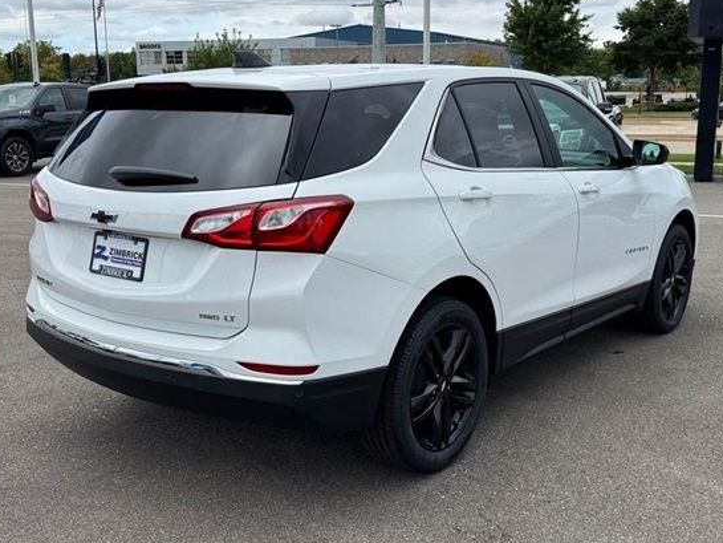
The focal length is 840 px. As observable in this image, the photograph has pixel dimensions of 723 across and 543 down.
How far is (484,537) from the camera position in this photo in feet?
10.4

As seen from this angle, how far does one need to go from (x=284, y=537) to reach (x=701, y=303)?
4.52 m

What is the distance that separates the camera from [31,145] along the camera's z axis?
16.7 meters

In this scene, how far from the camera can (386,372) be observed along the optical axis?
3306 mm

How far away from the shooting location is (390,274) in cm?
323

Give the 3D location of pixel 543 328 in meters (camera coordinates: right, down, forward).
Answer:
(0.92, 0.29, 4.28)

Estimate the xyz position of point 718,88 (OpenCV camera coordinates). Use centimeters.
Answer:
(582, -299, 1377)

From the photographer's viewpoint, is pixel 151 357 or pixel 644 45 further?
pixel 644 45

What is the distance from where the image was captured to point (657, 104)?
199 ft

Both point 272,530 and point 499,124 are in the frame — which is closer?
point 272,530

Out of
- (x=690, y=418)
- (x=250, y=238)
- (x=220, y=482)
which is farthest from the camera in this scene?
(x=690, y=418)

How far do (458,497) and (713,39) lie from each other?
482 inches

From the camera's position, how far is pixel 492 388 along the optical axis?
15.7 feet

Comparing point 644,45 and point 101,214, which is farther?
point 644,45

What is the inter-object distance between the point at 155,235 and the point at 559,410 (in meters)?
2.34

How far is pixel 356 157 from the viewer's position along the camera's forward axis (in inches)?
128

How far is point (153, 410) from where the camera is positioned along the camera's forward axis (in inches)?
172

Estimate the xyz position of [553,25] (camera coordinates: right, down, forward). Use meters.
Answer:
(9.66, -12.33, 42.22)

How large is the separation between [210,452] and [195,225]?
1.32m

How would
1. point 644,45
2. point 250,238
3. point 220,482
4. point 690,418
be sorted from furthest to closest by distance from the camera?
point 644,45 → point 690,418 → point 220,482 → point 250,238

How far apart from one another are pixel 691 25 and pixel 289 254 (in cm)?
1237

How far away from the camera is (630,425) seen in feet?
13.8

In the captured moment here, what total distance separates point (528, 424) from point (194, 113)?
223 centimetres
